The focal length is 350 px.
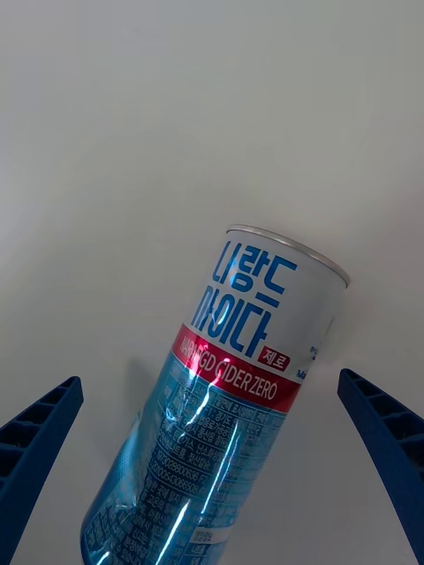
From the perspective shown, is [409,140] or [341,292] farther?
[409,140]

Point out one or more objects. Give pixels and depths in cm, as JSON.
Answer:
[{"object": "can", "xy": [224, 397], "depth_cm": 10.8}]

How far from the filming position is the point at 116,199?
185mm

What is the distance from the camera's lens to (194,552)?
0.358ft

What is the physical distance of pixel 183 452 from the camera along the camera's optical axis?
10.7cm

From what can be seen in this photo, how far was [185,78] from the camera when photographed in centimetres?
18.8

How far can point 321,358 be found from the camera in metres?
0.150

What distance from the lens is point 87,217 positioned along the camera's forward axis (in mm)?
188

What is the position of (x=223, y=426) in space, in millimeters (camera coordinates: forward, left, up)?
(108, -5, -44)

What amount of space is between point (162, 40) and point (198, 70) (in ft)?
0.104

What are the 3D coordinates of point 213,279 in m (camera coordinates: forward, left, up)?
(0.117, -0.002, 0.002)

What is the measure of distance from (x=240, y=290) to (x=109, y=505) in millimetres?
84

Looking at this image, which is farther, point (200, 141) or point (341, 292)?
point (200, 141)

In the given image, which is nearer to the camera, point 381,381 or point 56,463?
point 381,381

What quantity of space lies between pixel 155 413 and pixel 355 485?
0.090 metres

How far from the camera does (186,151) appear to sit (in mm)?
181

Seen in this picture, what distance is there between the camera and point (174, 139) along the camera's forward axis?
18.4 cm

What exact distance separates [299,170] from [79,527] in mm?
199
